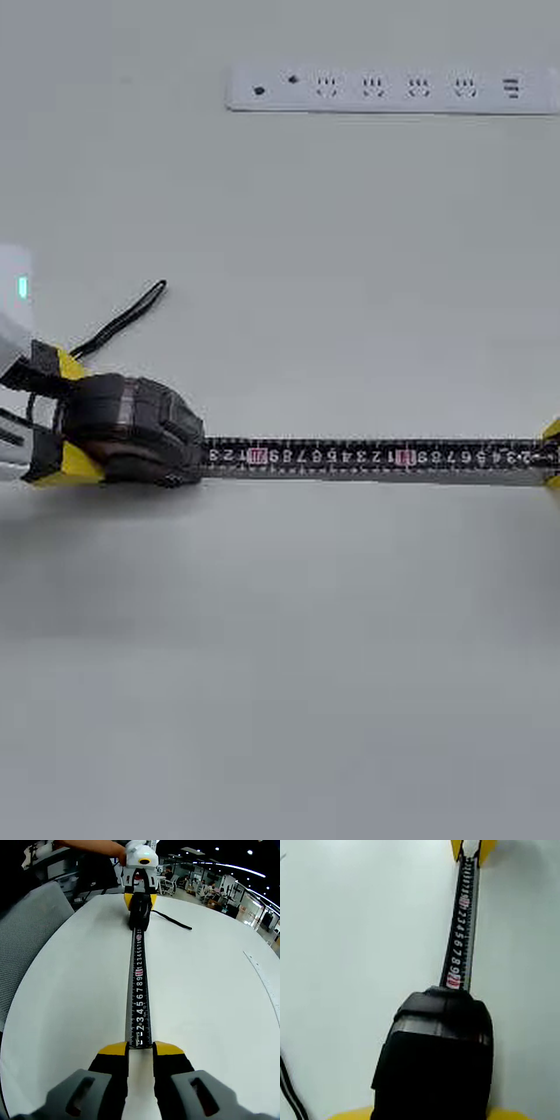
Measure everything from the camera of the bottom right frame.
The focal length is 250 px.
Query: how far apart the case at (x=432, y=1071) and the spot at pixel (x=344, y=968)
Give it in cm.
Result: 15.9 centimeters
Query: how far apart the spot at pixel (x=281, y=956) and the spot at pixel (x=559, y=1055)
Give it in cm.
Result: 27.6 centimeters
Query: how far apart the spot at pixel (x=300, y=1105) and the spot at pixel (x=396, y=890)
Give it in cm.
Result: 24.5 centimeters
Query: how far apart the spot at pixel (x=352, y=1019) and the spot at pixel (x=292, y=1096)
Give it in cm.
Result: 7.8 centimeters
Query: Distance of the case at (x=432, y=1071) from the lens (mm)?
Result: 83 millimeters
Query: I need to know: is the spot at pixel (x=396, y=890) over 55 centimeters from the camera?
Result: No
